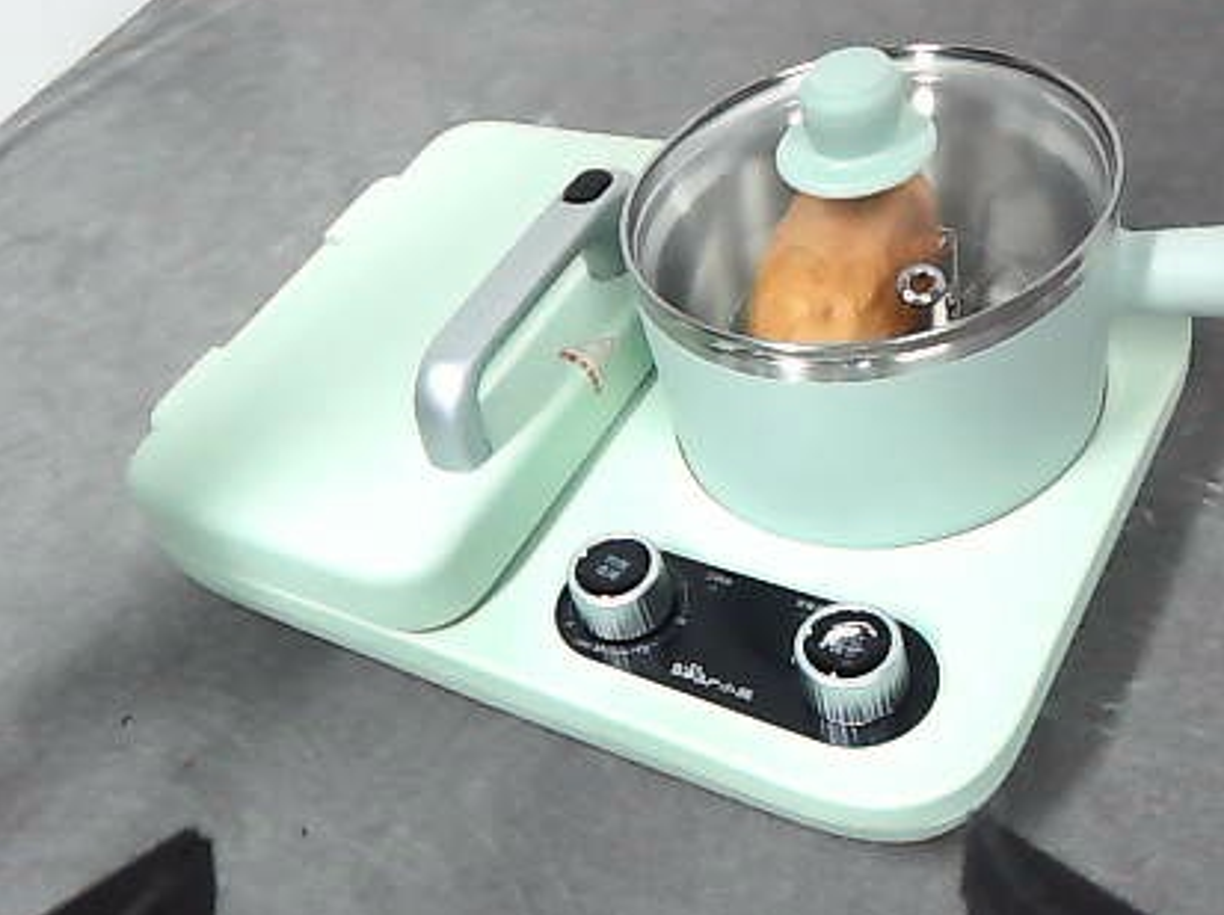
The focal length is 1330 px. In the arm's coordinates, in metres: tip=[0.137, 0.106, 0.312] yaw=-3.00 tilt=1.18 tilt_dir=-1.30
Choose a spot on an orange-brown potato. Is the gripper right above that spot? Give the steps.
Orange-brown potato: at (837, 267)
Going straight down, the gripper lands: below the image
Error right in the image ≈ 0.037 m
Error up in the image ≈ 0.297 m
Image right, in the arm's axes = (cos(yaw), sin(yaw)) = (cos(-3.00), sin(-3.00)) = (-0.990, -0.141)
Image up, in the arm's axes = (-sin(yaw), cos(yaw)) = (0.141, -0.990)
Move = error right × image right + error up × image up = 0.037 × (-0.990, -0.141) + 0.297 × (0.141, -0.990) = (0.005, -0.299) m
Target = tip + move = (0.137, 0.106) + (0.005, -0.299) = (0.142, -0.193) m
Distance to move = √(0.005² + (-0.299)²) = 0.299 m
Lined up (within 0.02 m)? 0.299 ≥ 0.02, so no
